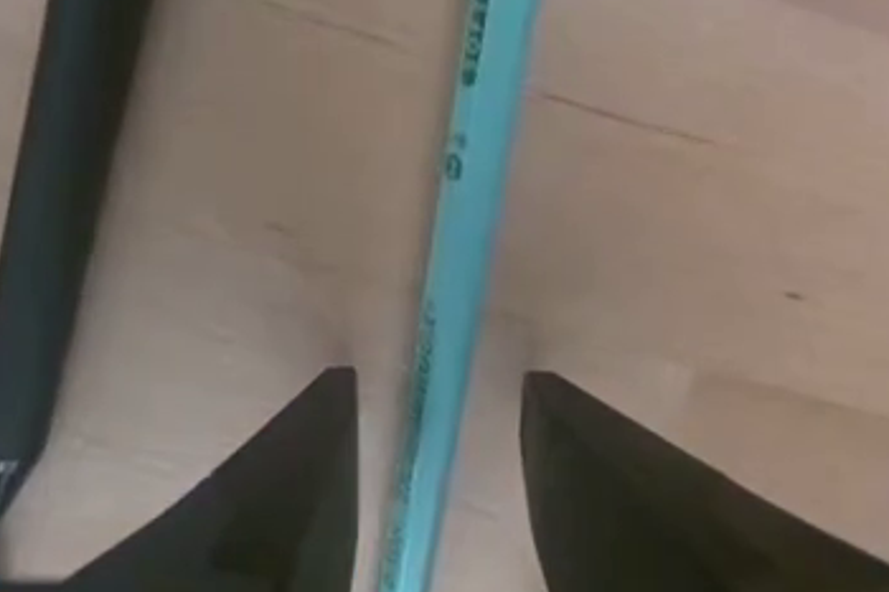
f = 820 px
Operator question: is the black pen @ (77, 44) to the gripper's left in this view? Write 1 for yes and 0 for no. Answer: 1
